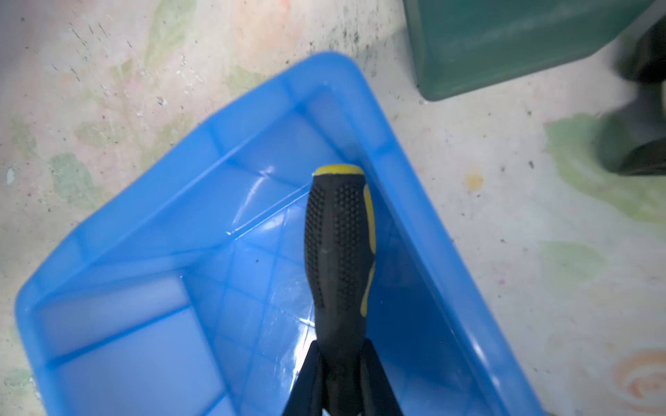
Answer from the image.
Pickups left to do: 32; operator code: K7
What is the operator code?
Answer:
K7
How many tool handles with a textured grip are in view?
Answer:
One
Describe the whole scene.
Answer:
A dark gripper at the bottom of the view is at a black and yellow tool handle, above a blue plastic bin. The bin sits on a pale surface with a faded floral pattern. Part of a green container is at the top, and some dark objects are cut off at the right edge.
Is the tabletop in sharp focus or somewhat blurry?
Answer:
Somewhat blurry
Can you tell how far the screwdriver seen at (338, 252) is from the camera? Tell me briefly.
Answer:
Looks like 6.5 cm.
